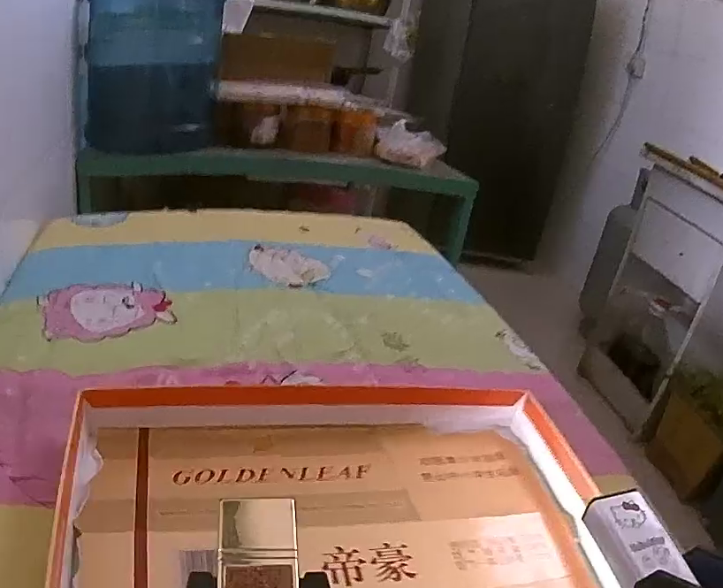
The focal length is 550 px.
Question: What distance separates the spot at [167, 441] from the camera? No need to be exact. Don't use digits.
Answer: thirty centimetres

Question: Tell me the distance from the camera to the spot at [403, 148]. No need to be exact. Don't use digits.
Answer: one hundred fourteen centimetres

Question: Estimate how far from the lens the spot at [455, 163] is. No need to be exact. Don't use digits.
Answer: two hundred fourteen centimetres

Question: From this vantage point, how far off is the spot at [499, 350]? No need to be exact. Don't use digits.
Answer: fifty centimetres

Question: Which one is deeper in the image, the spot at [148, 143] or the spot at [705, 499]?
Answer: the spot at [705, 499]

Question: I'd like to know the distance between the spot at [705, 499] and the spot at [455, 163]. No need to be exact. Don't use digits.
Answer: one hundred fifty centimetres

Question: need distance the spot at [403, 148] to the spot at [499, 350]
No need to be exact. Don't use digits.
Answer: seventy-four centimetres

